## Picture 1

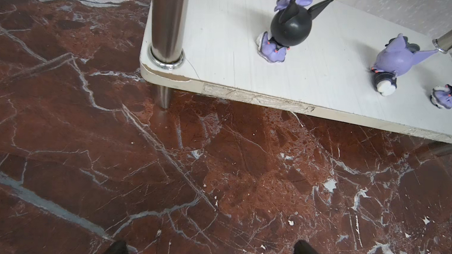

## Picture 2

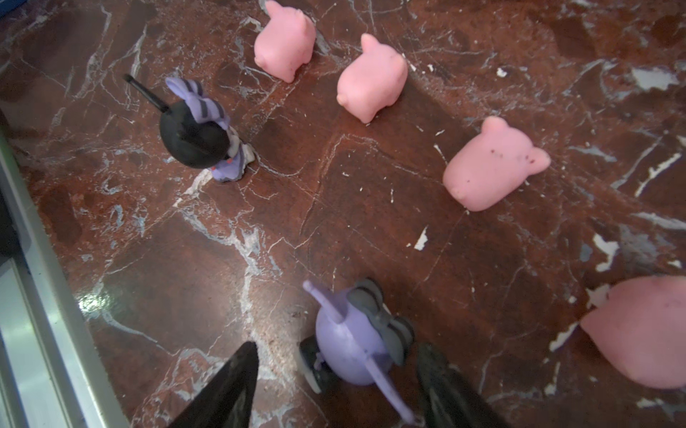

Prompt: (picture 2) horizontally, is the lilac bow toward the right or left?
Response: Left.

